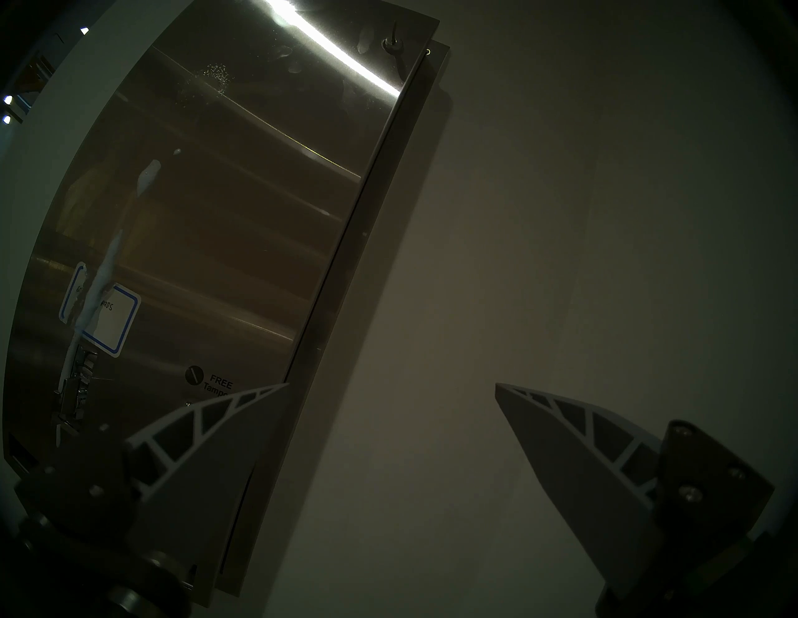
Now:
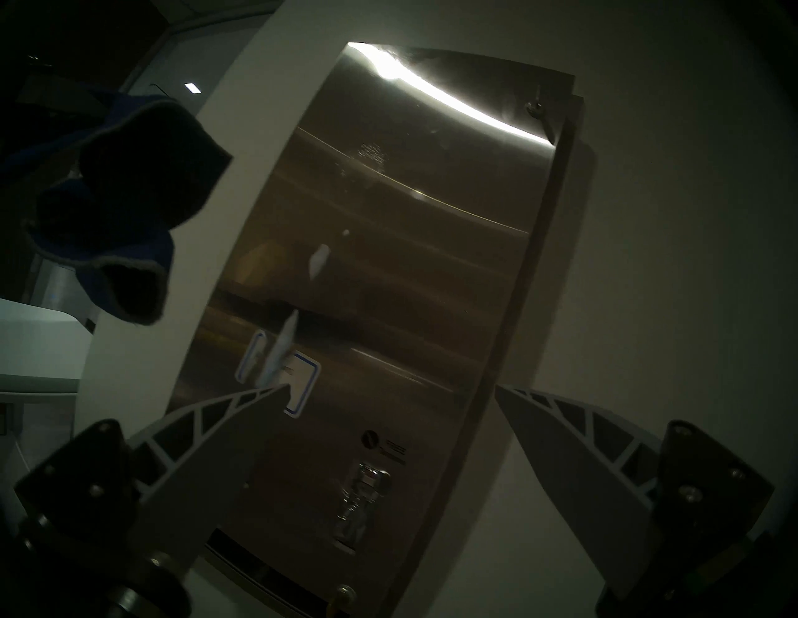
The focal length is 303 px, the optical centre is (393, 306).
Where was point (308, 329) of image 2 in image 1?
[129, 258]
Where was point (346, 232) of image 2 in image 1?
[177, 151]
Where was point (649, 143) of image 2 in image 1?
[509, 98]
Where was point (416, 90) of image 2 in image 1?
[275, 16]
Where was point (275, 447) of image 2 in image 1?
[100, 389]
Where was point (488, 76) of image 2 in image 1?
[352, 10]
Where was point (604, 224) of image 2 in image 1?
[450, 169]
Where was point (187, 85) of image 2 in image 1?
[82, 24]
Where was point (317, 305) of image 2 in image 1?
[139, 232]
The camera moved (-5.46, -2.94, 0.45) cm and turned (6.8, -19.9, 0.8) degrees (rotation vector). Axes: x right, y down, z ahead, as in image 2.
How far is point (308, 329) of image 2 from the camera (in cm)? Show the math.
In image 1: (129, 258)
Lens distortion: too large to triangulate
Depth by eye ≈ 29.9 cm
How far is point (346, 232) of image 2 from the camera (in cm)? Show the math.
In image 1: (177, 151)
Lens distortion: too large to triangulate
Depth by eye ≈ 31.1 cm
